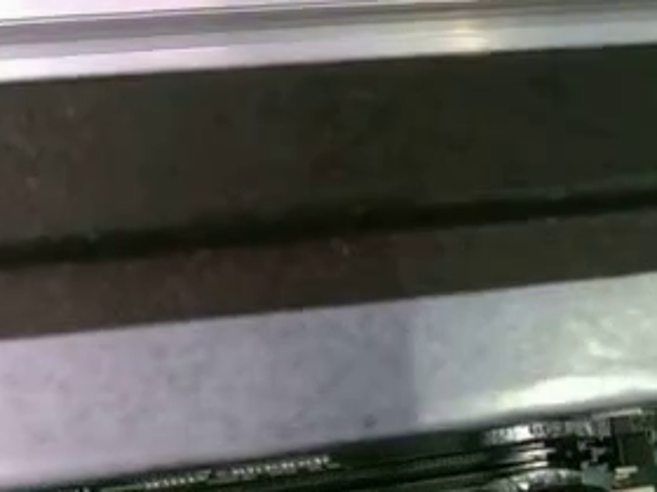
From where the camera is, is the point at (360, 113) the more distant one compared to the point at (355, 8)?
No.
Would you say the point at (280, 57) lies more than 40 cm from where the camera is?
No.
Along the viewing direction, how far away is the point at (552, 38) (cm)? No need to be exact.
Around 24 cm.
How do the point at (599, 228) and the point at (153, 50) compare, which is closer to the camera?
The point at (599, 228).
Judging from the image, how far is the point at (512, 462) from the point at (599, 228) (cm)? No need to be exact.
Around 16 cm.
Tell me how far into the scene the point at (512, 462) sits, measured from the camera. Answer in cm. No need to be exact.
Around 19 cm.
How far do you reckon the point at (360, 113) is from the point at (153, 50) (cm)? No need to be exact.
Around 19 cm.
